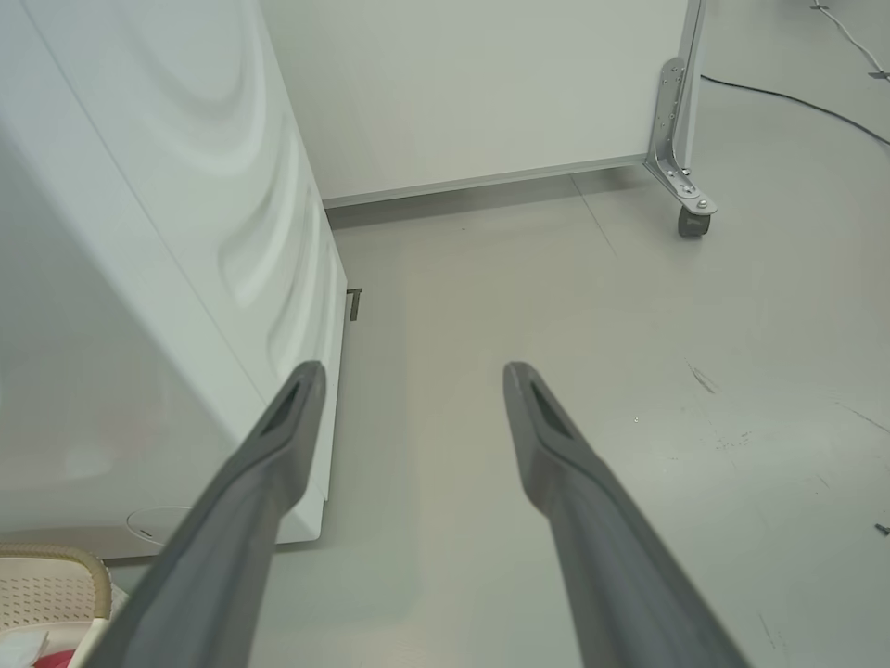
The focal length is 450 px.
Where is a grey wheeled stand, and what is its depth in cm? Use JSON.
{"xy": [661, 163], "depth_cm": 80.3}
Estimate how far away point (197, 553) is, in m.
0.063
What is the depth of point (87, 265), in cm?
21.9
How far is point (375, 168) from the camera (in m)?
0.818
